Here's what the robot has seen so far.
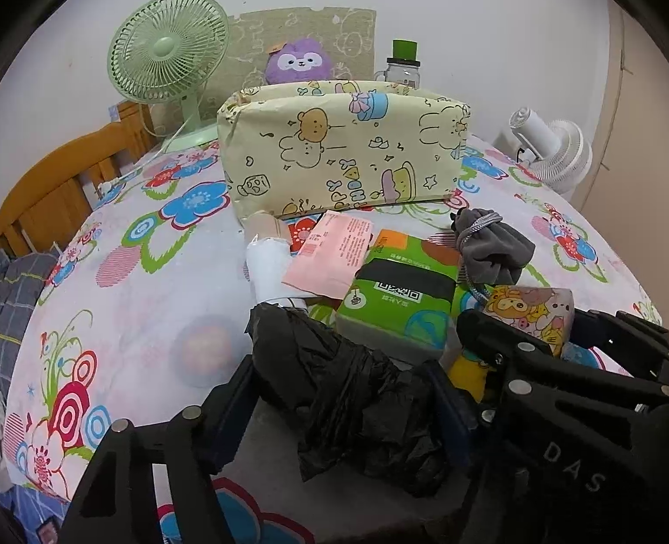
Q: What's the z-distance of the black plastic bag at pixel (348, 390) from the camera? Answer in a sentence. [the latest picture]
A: The black plastic bag at pixel (348, 390) has a depth from the camera of 8.5 centimetres.
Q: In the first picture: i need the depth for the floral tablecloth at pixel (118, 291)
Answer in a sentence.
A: The floral tablecloth at pixel (118, 291) has a depth from the camera of 16.5 centimetres.
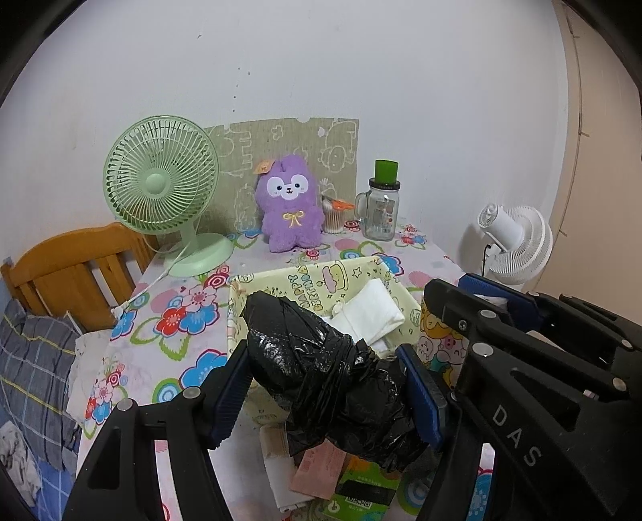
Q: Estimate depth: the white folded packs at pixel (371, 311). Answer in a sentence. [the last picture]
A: Measured from the camera, the white folded packs at pixel (371, 311) are 28.1 centimetres away.
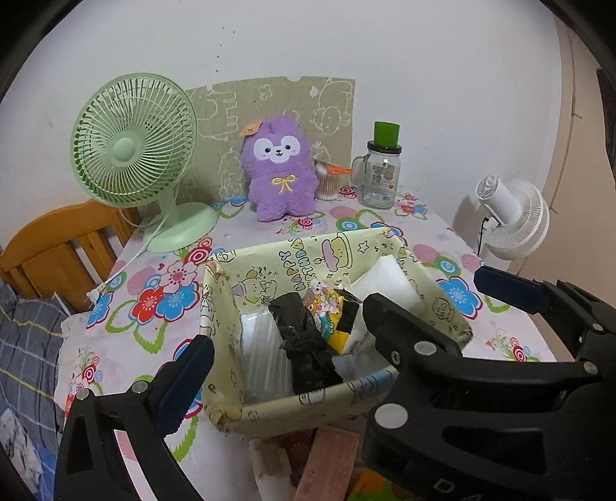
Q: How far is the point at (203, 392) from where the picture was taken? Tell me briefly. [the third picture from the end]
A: The point at (203, 392) is at a depth of 11.5 centimetres.
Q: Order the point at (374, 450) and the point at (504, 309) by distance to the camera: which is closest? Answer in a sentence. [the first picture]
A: Out of the point at (374, 450) and the point at (504, 309), closest to the camera is the point at (374, 450).
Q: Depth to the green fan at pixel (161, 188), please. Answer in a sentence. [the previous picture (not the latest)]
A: In camera coordinates, the green fan at pixel (161, 188) has a depth of 31.1 centimetres.
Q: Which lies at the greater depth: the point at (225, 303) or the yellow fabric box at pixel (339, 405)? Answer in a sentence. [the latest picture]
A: Checking the point at (225, 303) against the yellow fabric box at pixel (339, 405), the farther from the camera turns out to be the point at (225, 303).
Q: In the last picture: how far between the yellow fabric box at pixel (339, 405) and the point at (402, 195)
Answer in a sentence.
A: As the crow flies, the yellow fabric box at pixel (339, 405) to the point at (402, 195) is 55.9 centimetres.
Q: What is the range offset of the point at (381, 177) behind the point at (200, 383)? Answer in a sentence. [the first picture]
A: The range offset of the point at (381, 177) beyond the point at (200, 383) is 8.3 centimetres.
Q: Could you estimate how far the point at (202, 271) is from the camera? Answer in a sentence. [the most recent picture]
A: Measured from the camera, the point at (202, 271) is 34.8 centimetres away.
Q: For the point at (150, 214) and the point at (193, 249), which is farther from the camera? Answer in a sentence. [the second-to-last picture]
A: Ranking the point at (150, 214) and the point at (193, 249) by depth, the farther comes out as the point at (193, 249).
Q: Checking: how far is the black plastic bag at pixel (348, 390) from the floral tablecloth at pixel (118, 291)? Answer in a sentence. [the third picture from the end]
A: The black plastic bag at pixel (348, 390) and the floral tablecloth at pixel (118, 291) are 20.0 centimetres apart.
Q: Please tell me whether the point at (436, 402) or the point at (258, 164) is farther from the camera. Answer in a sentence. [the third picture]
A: Measured from the camera, the farther of the point at (436, 402) and the point at (258, 164) is the point at (258, 164).
